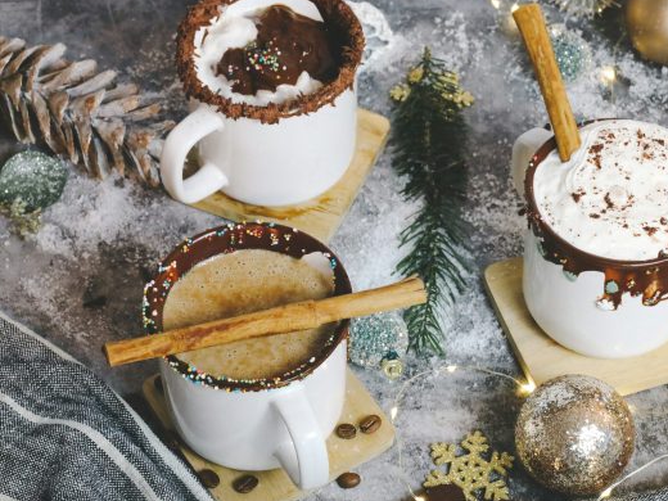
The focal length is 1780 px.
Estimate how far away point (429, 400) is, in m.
0.812
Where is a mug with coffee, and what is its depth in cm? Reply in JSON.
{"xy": [253, 373], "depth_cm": 73.9}
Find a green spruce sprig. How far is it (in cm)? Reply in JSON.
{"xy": [434, 192], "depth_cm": 85.4}
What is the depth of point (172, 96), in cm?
89.1
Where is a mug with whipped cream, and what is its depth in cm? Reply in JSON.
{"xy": [613, 235], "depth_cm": 74.2}
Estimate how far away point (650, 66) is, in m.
0.899
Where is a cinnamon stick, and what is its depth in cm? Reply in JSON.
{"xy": [269, 321], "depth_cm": 73.5}
